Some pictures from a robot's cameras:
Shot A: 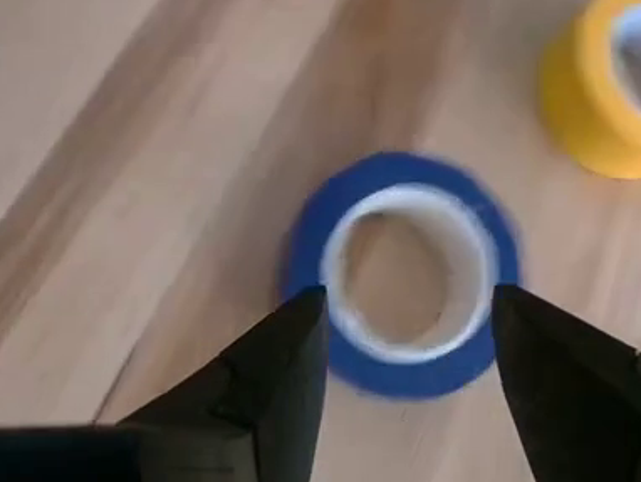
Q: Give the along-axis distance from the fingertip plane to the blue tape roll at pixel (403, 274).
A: About 4.5 cm along the axis.
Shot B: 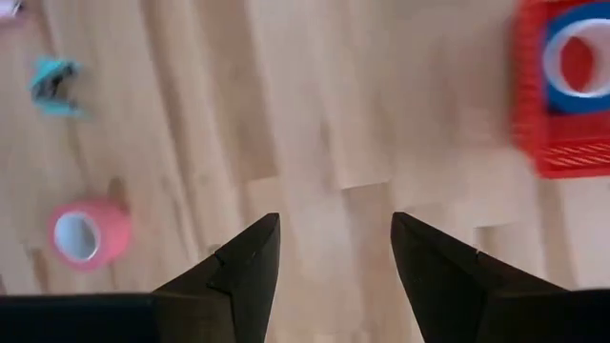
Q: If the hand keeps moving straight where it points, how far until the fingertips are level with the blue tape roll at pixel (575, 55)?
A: 10.2 cm from the fingertips.
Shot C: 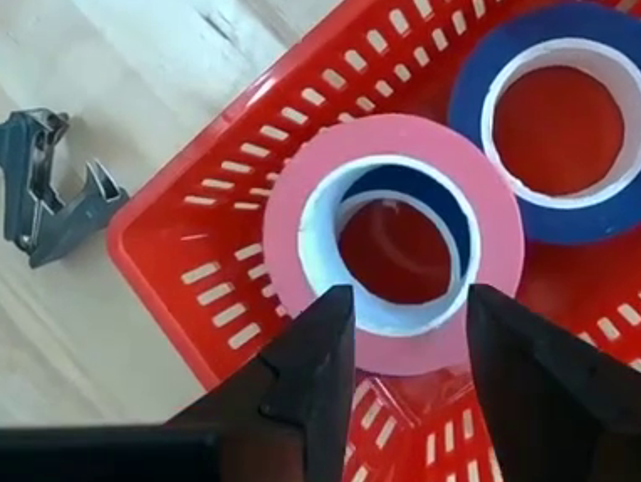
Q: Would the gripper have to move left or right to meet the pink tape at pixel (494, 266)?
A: I'm going with right.
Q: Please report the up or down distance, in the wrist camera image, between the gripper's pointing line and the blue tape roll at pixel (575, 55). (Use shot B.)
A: Offset is 5.7 cm up.
